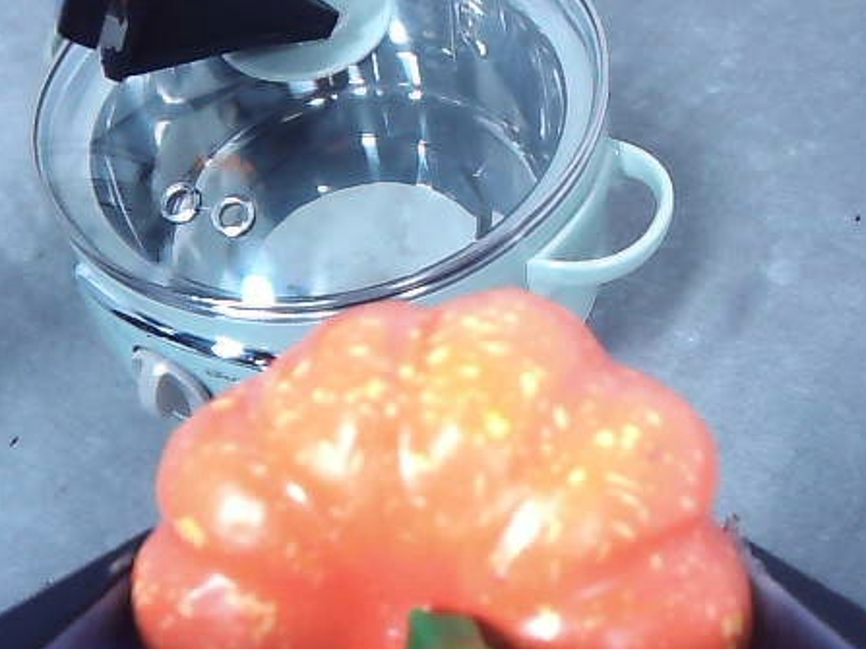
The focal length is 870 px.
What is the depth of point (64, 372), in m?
0.473
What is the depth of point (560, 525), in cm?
8.7
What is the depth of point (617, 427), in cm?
9.6
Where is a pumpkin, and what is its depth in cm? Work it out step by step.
Pixel: (436, 572)
Endpoints: (134, 571), (744, 571)
Size in pixels = 744 − 134 = 610 px
Actual size ≈ 6.7 cm
Distance = focal length × actual size ÷ size in pixels = 870 × 6.7 ÷ 610 = 9.6 cm
